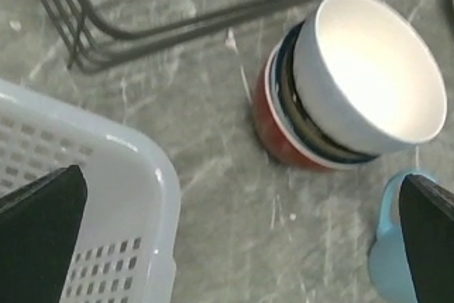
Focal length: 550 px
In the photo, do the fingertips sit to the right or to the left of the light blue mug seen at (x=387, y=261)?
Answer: Left
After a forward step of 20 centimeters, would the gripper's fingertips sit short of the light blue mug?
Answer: No
